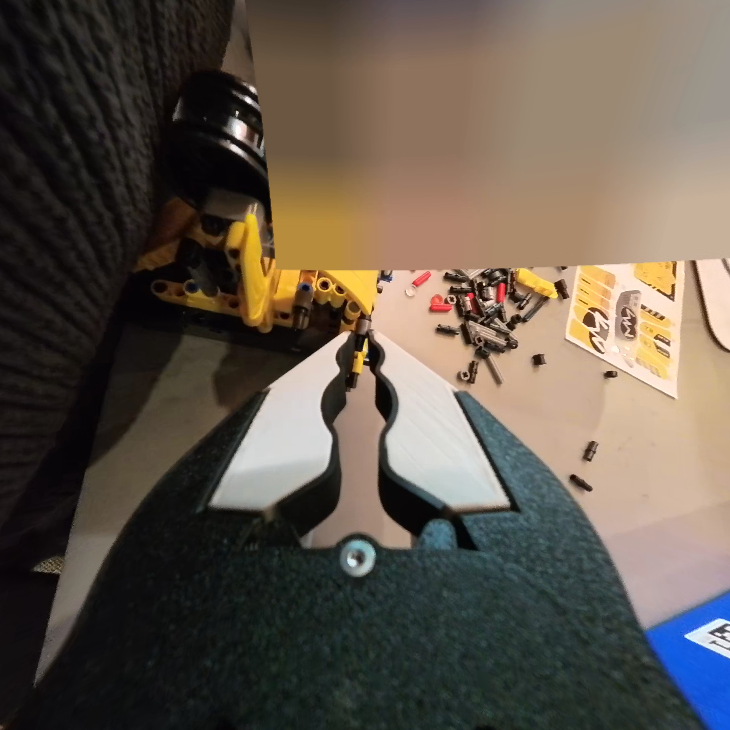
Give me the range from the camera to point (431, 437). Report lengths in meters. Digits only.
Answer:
0.081
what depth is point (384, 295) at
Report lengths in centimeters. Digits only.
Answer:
21.0
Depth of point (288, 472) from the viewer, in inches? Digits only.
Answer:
2.8
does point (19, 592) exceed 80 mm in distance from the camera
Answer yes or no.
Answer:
Yes.
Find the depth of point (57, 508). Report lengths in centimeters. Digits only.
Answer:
15.7
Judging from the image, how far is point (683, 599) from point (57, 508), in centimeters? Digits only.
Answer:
41.8
